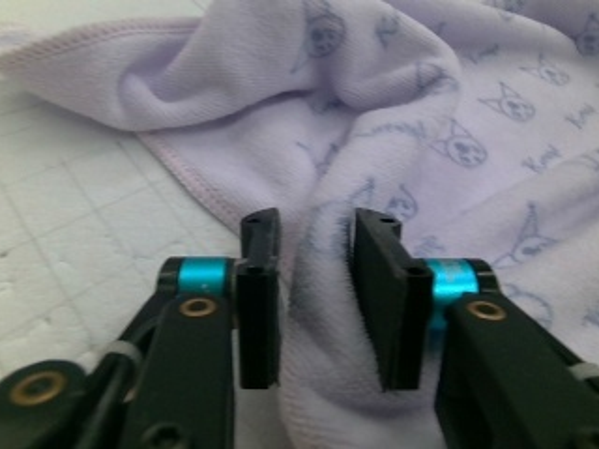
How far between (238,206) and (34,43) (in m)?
0.084

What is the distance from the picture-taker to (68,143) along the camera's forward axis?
13.9 cm

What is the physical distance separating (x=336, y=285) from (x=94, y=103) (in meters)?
0.105

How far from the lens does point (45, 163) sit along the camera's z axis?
0.132m

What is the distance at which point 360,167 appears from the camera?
4.66 inches

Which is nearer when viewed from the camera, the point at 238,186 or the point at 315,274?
the point at 315,274

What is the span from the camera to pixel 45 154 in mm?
134

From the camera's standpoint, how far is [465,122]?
6.89 inches

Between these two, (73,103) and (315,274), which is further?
(73,103)

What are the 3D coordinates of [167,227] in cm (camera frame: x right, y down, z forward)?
(-4.3, 0.1, 12.8)

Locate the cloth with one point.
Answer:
(459,120)

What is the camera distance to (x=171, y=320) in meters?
0.064

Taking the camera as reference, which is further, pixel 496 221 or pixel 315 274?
pixel 496 221

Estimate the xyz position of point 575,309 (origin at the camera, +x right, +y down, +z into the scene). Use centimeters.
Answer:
(7.4, 2.3, 11.2)

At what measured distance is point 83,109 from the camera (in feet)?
0.448

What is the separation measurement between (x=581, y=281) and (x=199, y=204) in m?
0.115

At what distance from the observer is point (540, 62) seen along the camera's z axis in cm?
21.6

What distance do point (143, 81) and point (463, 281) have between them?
122mm
